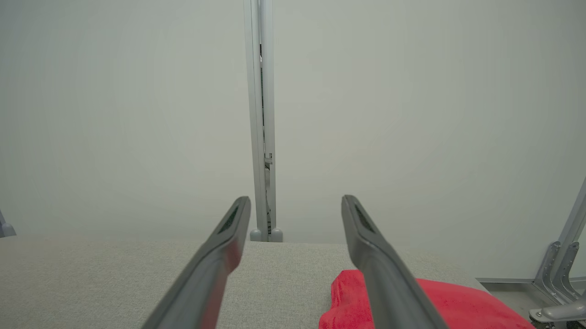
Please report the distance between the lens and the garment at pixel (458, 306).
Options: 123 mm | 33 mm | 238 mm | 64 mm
238 mm
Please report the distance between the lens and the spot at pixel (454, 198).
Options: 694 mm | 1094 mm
694 mm
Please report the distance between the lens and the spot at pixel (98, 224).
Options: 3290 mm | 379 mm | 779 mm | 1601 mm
779 mm
